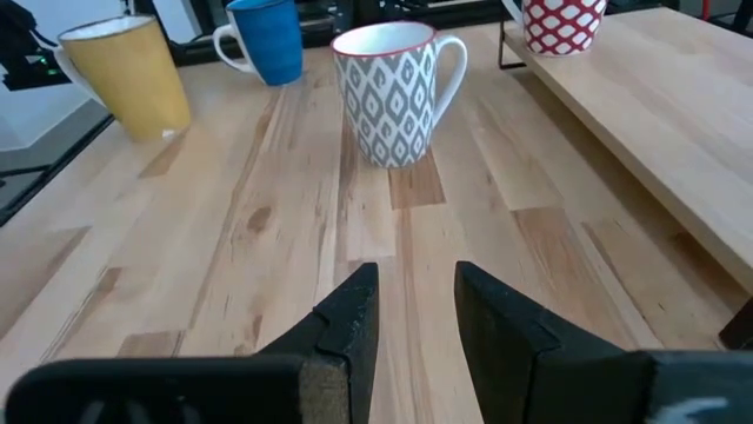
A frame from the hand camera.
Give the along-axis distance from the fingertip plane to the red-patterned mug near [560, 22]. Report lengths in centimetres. 30.6
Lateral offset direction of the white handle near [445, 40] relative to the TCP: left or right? right
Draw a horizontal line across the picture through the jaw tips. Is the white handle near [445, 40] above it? yes
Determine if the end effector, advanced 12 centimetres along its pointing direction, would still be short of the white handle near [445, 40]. yes
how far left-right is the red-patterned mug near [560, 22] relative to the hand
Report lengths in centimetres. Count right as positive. 15.7
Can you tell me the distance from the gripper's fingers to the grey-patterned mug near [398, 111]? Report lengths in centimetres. 22.4
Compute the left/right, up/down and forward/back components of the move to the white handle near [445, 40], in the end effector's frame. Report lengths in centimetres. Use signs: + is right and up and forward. (4.0, 7.9, 24.9)
